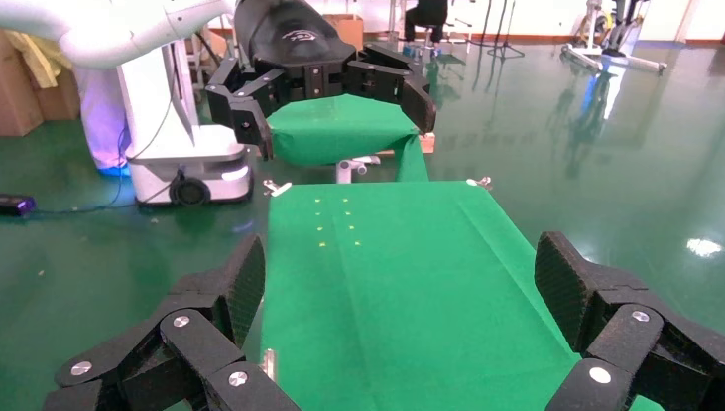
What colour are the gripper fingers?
The gripper fingers are black.
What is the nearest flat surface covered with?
It is covered with a cloth that is clipped at its corners.
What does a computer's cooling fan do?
It moves air to carry heat away from the computer's components.
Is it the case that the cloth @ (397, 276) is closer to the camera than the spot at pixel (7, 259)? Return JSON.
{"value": true}
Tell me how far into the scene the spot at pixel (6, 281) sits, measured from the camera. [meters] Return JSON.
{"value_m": 1.65}
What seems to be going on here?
A robot gripper is held open over a cloth-covered surface, with another robot's gripper facing it.
